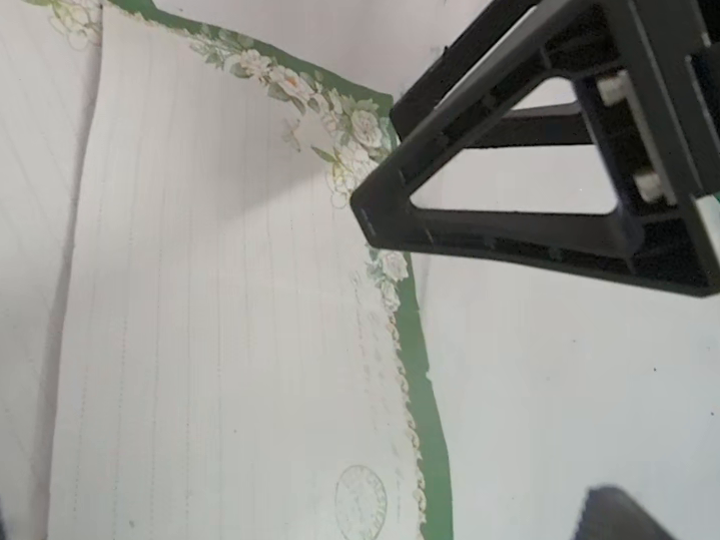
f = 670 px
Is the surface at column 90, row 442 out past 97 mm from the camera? yes
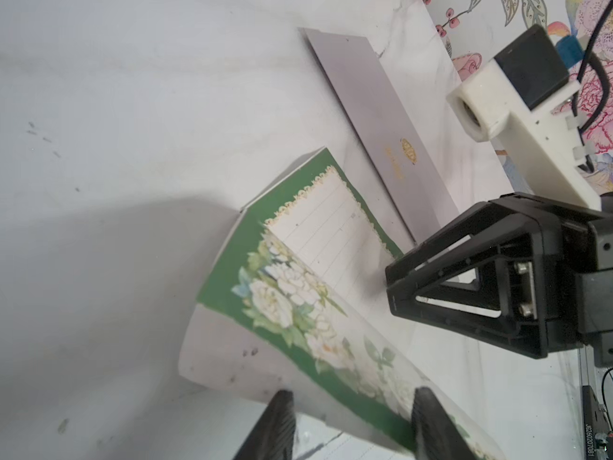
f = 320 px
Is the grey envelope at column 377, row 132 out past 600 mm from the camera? no
